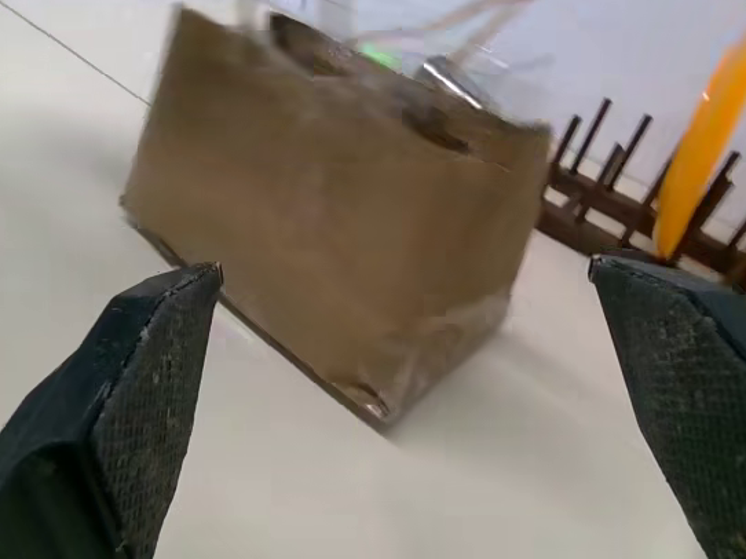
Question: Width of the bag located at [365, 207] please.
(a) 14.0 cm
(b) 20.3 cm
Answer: a

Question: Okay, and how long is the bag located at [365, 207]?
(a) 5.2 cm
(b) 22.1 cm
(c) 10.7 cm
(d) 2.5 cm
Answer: b

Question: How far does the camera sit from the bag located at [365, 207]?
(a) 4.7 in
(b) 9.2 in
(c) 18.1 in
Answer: b

